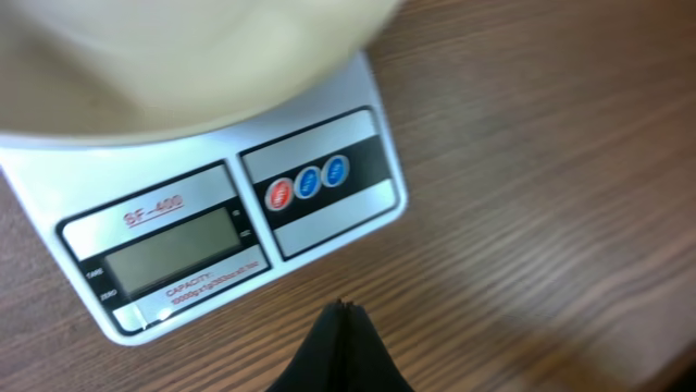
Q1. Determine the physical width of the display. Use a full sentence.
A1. Edge to edge, the display spans 2cm.

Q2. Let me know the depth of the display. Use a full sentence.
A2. The camera sees the display at a depth of 15cm.

